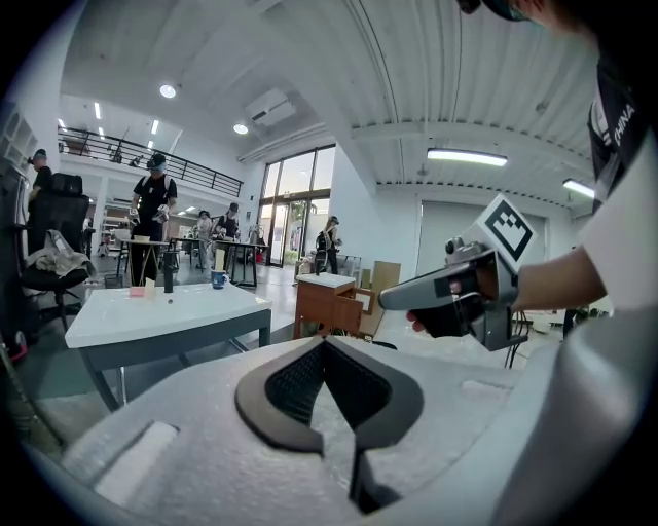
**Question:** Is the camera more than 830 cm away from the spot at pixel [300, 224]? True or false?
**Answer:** false

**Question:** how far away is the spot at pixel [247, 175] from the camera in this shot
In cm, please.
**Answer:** 603.7 cm

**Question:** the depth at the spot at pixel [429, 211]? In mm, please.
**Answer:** 3113 mm

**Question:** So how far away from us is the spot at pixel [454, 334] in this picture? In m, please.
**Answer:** 0.155 m

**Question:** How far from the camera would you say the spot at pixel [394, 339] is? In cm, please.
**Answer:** 179.4 cm

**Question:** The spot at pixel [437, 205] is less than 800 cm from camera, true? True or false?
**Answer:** true

